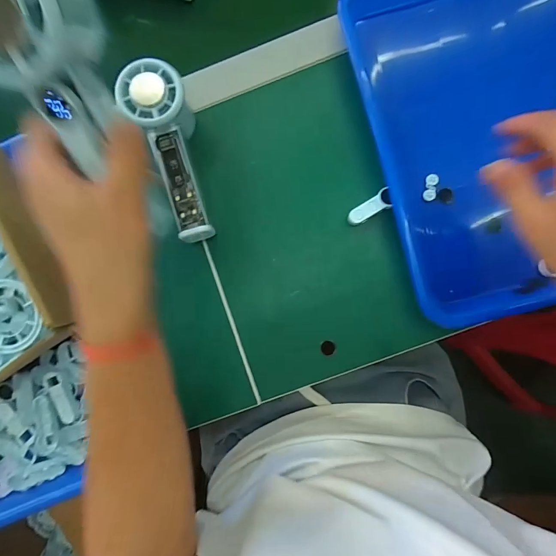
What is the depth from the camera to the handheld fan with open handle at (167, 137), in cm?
30.2
